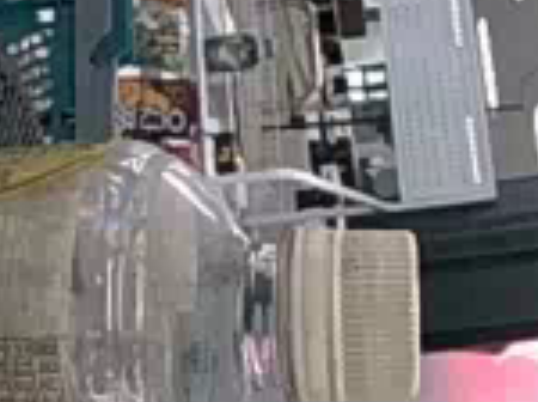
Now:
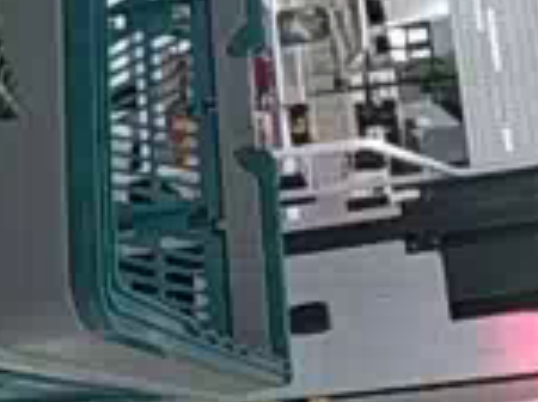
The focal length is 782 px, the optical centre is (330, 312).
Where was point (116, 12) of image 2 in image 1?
out of view
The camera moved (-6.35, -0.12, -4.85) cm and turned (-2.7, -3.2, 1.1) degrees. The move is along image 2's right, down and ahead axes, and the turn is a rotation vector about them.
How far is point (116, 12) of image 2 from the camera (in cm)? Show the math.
Same point in image 1: out of view, so can't triangulate
Estimated depth ≈ 62.0 cm
